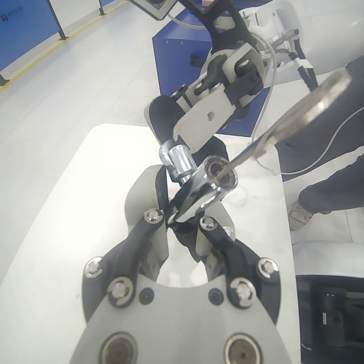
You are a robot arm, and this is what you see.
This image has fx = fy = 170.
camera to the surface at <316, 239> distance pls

95.6 centimetres.

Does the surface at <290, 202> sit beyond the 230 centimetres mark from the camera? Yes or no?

No.

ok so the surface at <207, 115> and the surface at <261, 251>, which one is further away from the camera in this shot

The surface at <261, 251>.

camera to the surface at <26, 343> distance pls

26.6 centimetres.

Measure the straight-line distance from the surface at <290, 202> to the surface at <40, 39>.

420.2 centimetres.

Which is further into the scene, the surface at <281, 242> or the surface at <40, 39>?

The surface at <40, 39>.

